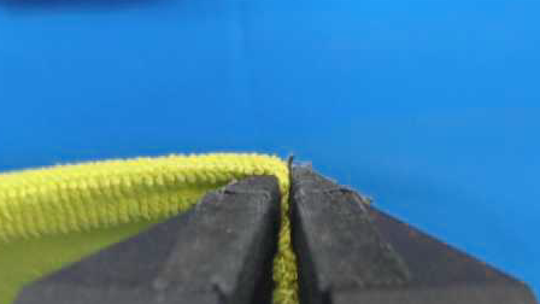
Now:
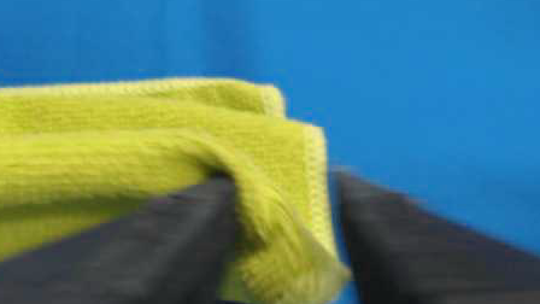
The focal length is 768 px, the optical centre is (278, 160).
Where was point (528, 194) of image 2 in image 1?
out of view
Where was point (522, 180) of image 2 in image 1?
out of view
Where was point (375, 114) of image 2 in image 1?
out of view
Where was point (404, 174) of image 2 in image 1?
out of view
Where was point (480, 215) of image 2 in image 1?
out of view
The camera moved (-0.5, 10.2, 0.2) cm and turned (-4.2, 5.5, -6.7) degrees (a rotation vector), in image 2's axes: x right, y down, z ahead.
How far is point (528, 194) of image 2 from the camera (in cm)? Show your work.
Same point in image 1: out of view, so can't triangulate
Depth ≈ 24.1 cm
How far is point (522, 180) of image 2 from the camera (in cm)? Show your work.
Same point in image 1: out of view, so can't triangulate
Depth ≈ 24.3 cm
